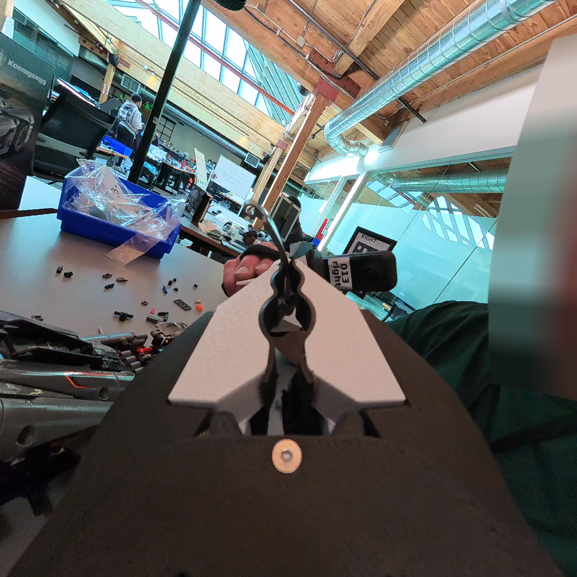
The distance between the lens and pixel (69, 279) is 0.4 m.
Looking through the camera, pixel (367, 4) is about 2.7 m away.
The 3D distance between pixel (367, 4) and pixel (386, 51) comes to 0.6 m.
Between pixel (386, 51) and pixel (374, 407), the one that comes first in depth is pixel (374, 407).
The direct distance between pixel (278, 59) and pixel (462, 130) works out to 2.7 m.
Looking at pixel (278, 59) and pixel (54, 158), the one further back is pixel (278, 59).
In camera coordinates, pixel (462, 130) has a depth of 2.6 m.
